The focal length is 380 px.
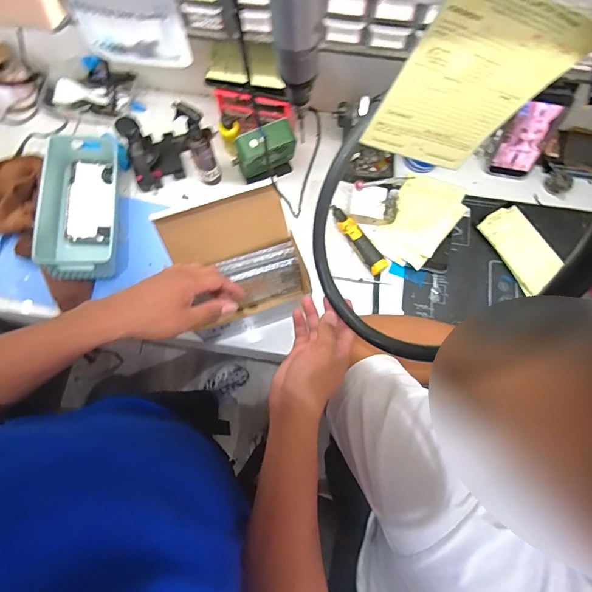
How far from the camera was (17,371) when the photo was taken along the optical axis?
1.201ft

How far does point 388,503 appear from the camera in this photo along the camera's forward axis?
369mm

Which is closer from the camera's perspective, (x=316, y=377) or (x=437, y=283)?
(x=316, y=377)

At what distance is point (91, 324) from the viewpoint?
0.39 m

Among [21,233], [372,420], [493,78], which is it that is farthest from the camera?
[21,233]

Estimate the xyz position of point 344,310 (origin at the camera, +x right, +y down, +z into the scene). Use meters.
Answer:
(0.053, 0.016, 0.415)

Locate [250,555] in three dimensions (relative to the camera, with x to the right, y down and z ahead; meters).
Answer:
(-0.042, 0.239, 0.347)

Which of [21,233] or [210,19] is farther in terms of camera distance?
[21,233]

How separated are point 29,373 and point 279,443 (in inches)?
10.10

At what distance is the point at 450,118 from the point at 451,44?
66mm

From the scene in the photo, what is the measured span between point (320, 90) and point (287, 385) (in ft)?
1.84

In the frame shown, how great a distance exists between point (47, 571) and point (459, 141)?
0.41m

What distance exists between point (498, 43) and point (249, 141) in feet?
1.31

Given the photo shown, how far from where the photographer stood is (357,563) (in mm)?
678

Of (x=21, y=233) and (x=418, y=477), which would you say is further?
(x=21, y=233)

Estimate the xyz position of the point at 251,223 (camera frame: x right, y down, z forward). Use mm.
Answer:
(-64, -103, 538)

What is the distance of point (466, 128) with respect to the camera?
32.3cm

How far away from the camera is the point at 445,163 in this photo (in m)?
0.36

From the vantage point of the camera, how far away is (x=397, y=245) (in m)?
0.64

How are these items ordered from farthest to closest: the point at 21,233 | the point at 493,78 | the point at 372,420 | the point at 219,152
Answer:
the point at 219,152, the point at 21,233, the point at 372,420, the point at 493,78

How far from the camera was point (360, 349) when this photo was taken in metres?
0.49

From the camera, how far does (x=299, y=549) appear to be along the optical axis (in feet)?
1.11

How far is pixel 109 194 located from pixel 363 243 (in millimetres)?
443
